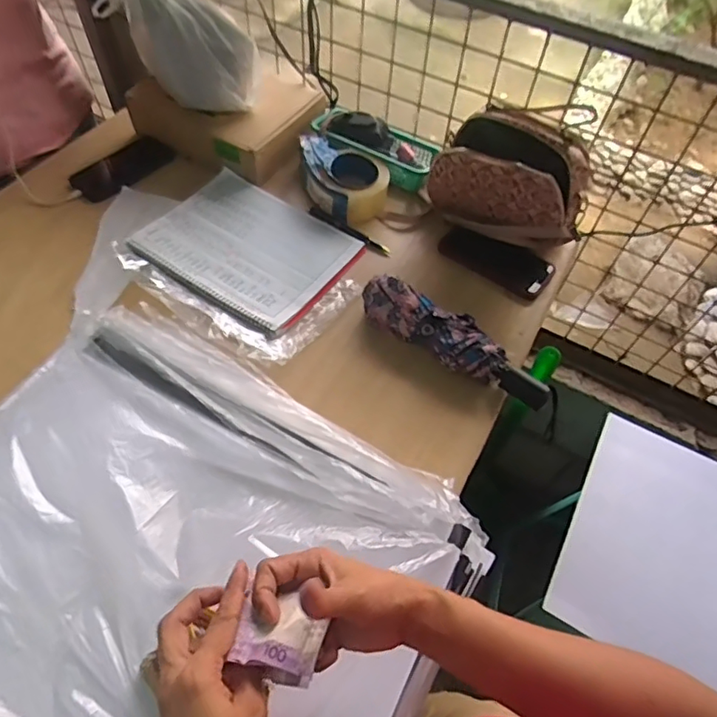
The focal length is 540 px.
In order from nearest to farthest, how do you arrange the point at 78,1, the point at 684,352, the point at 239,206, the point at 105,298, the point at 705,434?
the point at 105,298 < the point at 239,206 < the point at 78,1 < the point at 705,434 < the point at 684,352

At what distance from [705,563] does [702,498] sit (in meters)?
0.112

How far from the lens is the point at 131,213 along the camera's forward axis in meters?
0.884

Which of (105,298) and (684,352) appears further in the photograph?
(684,352)

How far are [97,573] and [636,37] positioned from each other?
2.760 feet

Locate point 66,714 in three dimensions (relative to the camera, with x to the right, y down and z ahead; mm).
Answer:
(-246, 300, 459)

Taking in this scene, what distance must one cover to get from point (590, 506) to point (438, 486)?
51.4 cm

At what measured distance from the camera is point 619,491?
97.2cm

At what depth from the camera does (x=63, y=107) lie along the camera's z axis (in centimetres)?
110.0

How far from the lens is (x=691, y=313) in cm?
242.0

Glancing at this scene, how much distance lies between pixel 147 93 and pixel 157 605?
2.702 feet

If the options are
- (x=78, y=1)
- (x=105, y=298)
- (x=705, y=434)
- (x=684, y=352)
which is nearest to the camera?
(x=105, y=298)

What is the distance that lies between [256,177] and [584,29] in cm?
51.9

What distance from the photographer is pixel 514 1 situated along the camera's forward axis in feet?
2.286

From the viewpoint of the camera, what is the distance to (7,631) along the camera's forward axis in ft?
1.573

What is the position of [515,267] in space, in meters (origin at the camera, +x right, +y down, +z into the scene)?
(0.259, -0.150, 0.897)

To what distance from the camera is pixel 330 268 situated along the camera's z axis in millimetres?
808

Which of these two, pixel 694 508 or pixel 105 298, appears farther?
pixel 694 508

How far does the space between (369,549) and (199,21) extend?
78.5 centimetres

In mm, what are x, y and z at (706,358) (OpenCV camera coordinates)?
(1465, 2, 2293)

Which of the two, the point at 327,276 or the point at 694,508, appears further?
the point at 694,508

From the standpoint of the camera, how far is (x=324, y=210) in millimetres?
894

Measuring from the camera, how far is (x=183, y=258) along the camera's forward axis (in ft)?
2.621
